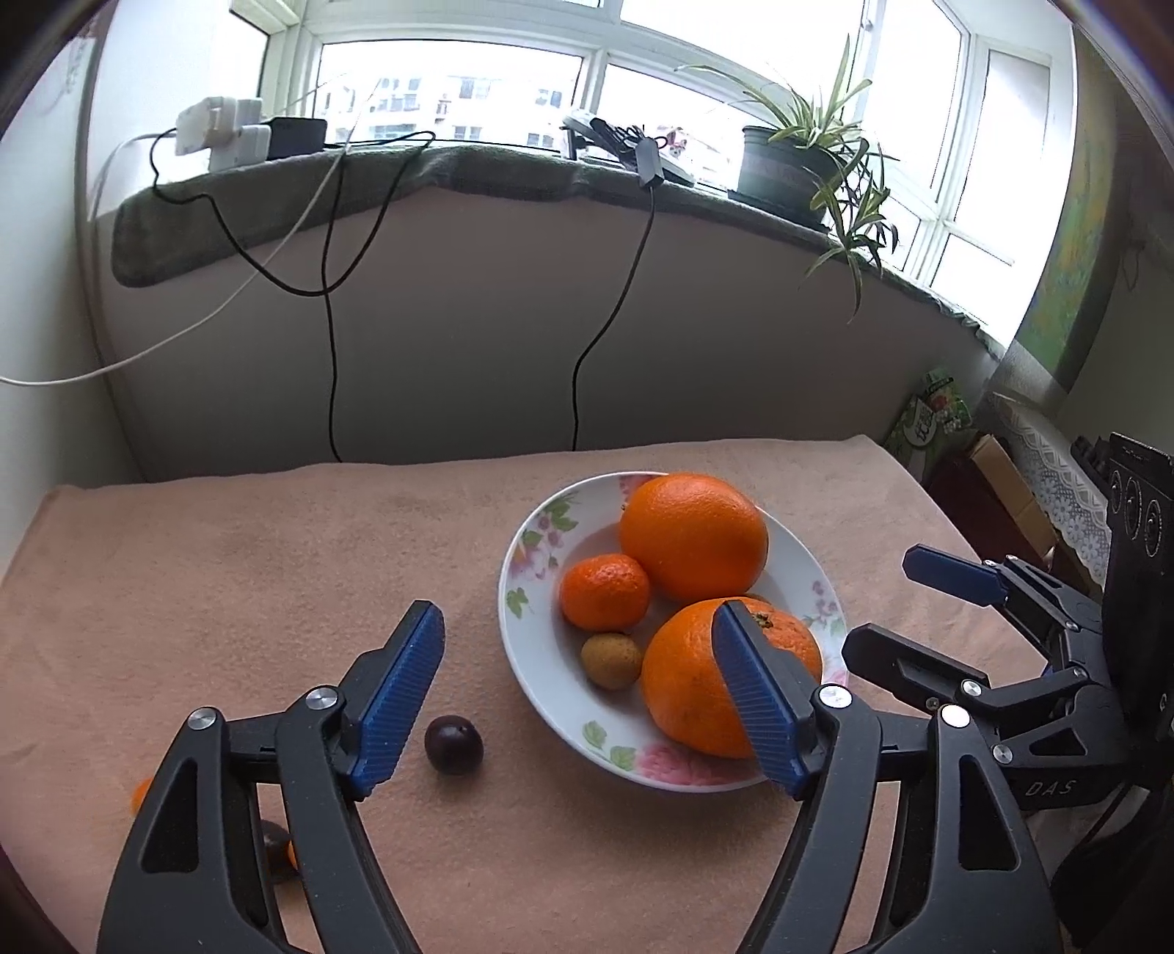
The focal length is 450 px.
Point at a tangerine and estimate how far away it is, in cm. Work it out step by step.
Pixel: (605, 594)
Endpoints: (559, 593), (650, 593)
Apparent span = 650 - 559 = 91 px
Physical span ≈ 4.0 cm
Depth = focal length * physical span / apparent span = 450 * 4.0 / 91 = 19.8 cm
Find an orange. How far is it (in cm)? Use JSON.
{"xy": [695, 531], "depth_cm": 19.9}
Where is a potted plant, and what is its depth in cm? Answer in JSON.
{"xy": [837, 170], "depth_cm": 32.6}
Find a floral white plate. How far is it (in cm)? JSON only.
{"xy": [613, 730], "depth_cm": 16.0}
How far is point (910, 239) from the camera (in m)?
1.353
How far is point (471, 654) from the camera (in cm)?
19.4
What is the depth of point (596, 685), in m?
0.185
